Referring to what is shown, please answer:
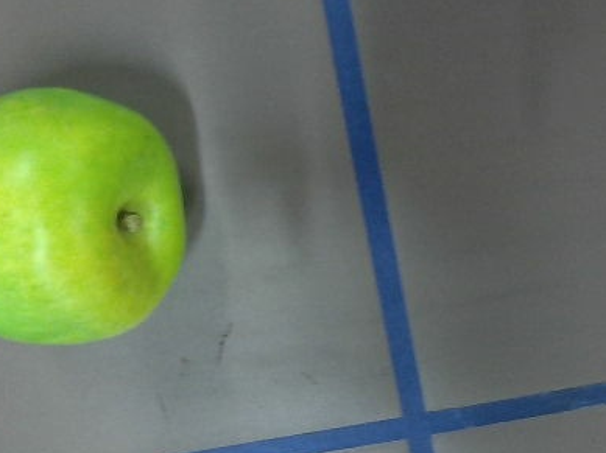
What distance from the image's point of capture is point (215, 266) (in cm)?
28.6

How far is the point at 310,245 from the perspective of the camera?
11.16 inches

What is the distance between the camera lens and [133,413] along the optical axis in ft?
0.979

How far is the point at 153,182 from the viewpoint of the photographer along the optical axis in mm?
235

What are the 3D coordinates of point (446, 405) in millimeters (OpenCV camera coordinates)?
(59, 74, 294)

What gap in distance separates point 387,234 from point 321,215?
2.7 centimetres

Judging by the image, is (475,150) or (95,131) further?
(475,150)

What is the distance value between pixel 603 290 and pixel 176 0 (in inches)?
7.84

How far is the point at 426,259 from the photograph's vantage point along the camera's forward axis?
28.3 cm

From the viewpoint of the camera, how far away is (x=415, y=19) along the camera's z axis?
266mm

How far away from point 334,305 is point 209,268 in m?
0.051

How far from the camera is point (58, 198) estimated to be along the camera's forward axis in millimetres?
211

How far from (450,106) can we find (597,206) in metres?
0.071

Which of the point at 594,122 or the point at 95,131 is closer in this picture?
the point at 95,131

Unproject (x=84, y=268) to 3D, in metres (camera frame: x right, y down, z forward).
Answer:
(-0.063, 0.012, 0.216)

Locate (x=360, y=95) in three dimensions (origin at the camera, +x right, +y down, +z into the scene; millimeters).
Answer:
(22, -49, 272)

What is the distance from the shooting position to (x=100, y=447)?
0.302 meters

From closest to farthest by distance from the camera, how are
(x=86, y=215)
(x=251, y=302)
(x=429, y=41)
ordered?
1. (x=86, y=215)
2. (x=429, y=41)
3. (x=251, y=302)

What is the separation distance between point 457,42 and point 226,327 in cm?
14.2

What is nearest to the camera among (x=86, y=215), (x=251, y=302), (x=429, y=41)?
(x=86, y=215)

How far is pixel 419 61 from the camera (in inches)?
10.59

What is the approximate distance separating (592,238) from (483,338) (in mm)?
59
